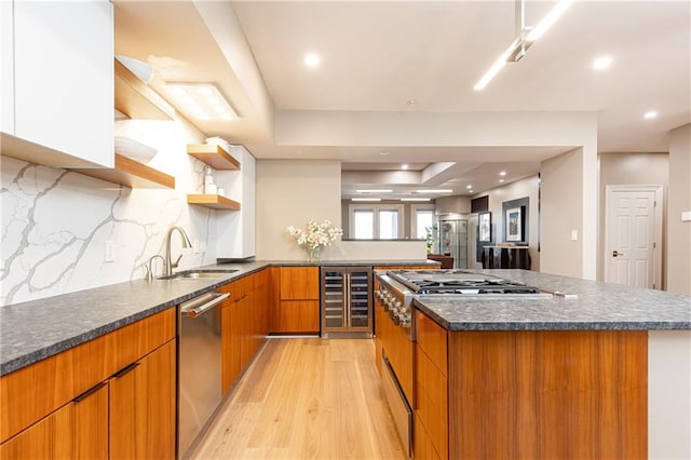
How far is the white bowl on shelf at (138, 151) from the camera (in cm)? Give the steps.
Endpoints: (114, 141), (155, 155)
True span ~ 22.0 cm
Span in pixels = sqrt((155 - 114)**2 + (155 - 141)**2) = 43 px
Focal length ~ 330 px
Distance from the camera = focal length * true span / span in pixels = 330 * 22.0 / 43 = 168.8 cm
